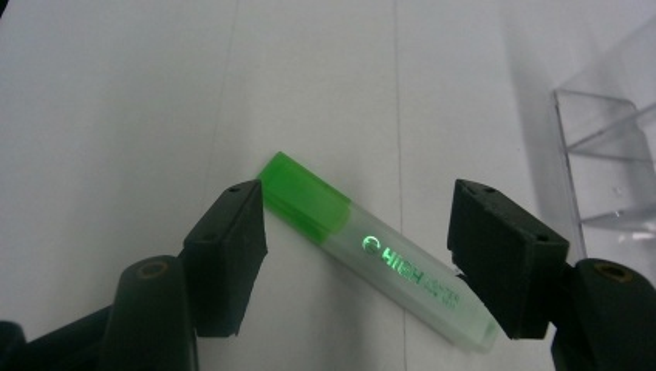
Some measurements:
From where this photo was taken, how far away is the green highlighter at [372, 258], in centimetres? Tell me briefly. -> In this image, the depth of the green highlighter at [372, 258] is roughly 14.0 centimetres.
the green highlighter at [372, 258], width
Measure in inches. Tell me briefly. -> Width-wise, the green highlighter at [372, 258] comes in at 0.9 inches.
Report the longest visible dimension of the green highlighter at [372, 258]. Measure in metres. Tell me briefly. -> The object referred to as the green highlighter at [372, 258] is roughly 0.118 metres long.
